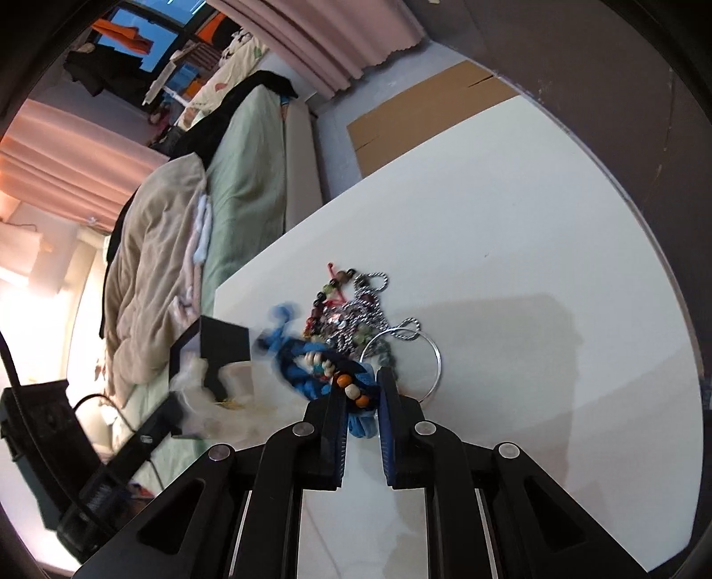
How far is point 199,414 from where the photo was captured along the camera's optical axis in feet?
0.441

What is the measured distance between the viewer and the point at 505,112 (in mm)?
159

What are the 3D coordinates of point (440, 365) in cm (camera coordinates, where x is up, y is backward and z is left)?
(-3.5, -15.4, -4.7)

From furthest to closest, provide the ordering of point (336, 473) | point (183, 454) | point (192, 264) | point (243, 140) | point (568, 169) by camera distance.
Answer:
point (243, 140) → point (192, 264) → point (183, 454) → point (568, 169) → point (336, 473)

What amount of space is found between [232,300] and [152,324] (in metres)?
0.221

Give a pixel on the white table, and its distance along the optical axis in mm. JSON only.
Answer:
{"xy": [534, 223], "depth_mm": 136}

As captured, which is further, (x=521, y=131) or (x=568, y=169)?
(x=521, y=131)

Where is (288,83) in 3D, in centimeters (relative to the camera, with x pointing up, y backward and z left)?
(102.8, -92.1, 33.1)

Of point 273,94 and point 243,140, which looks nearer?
point 243,140

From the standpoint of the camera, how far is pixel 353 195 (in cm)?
23.9

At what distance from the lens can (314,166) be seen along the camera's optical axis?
0.906 m

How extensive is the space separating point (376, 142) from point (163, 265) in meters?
0.867

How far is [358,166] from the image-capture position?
0.950m

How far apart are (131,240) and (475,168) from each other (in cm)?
81.7

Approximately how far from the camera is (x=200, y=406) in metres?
0.135

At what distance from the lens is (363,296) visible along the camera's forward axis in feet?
0.642

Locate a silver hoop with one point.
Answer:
(438,356)

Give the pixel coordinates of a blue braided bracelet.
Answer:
(303, 356)

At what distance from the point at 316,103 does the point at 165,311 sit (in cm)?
147.4

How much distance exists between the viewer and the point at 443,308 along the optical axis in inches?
6.39
